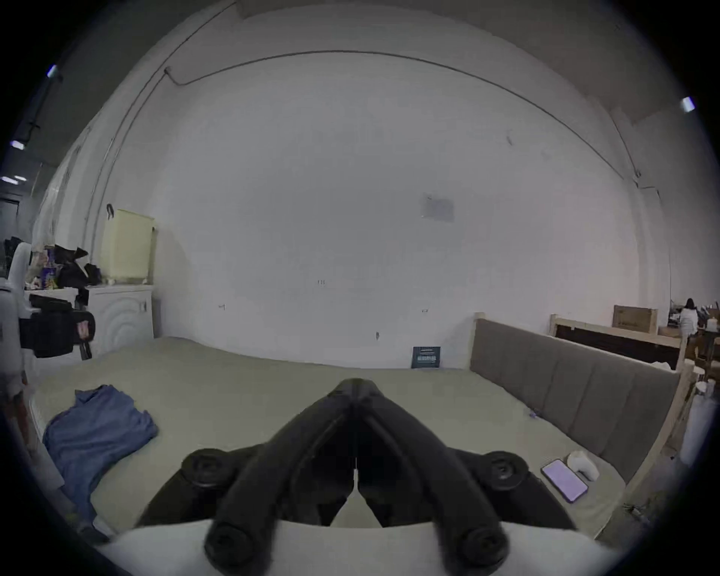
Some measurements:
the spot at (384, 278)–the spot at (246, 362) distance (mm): 896
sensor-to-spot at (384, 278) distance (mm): 1184
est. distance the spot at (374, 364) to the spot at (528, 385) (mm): 809
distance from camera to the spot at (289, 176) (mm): 1161
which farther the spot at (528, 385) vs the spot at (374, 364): spot at (374, 364)
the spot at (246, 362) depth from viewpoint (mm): 1005
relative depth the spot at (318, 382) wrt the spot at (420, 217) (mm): -288
